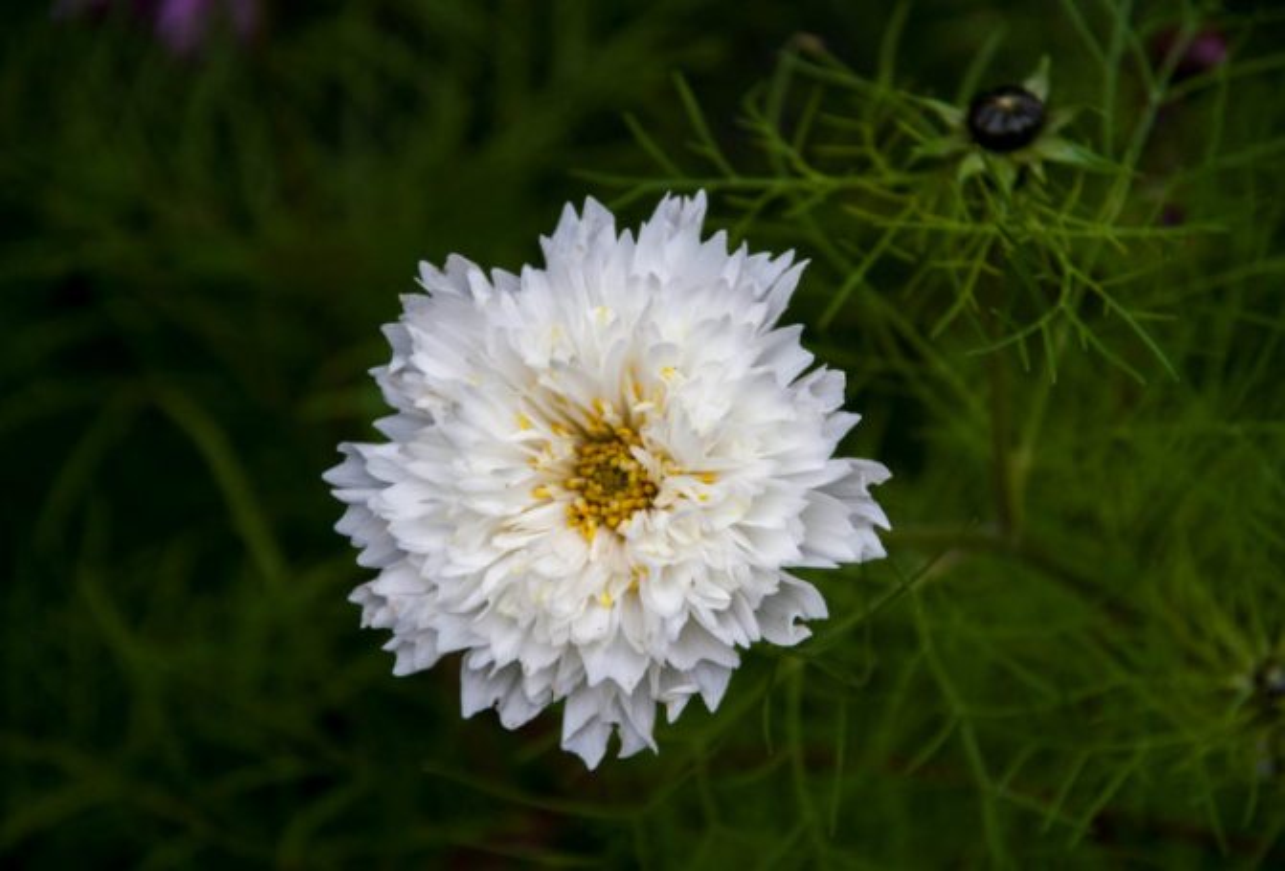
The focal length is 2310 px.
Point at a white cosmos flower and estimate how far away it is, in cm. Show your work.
Position in the image: (602, 475)
Edges: (412, 670), (786, 257)
Apparent size = sqrt((786 - 412)**2 + (670 - 257)**2) = 557 px
Physical size ~ 6.9 cm
Distance = focal length * physical size / apparent size = 2310 * 6.9 / 557 = 28.6 cm
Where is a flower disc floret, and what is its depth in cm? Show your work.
Position in the image: (608, 481)
Edges: (590, 538), (617, 427)
Apparent size = sqrt((617 - 590)**2 + (538 - 427)**2) = 114 px
Physical size ~ 1.5 cm
Distance = focal length * physical size / apparent size = 2310 * 1.5 / 114 = 30.4 cm
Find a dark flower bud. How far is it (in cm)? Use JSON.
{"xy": [1006, 119], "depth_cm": 30.1}
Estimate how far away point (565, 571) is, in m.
0.29
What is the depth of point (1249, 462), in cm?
37.4
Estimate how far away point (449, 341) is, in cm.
28.9
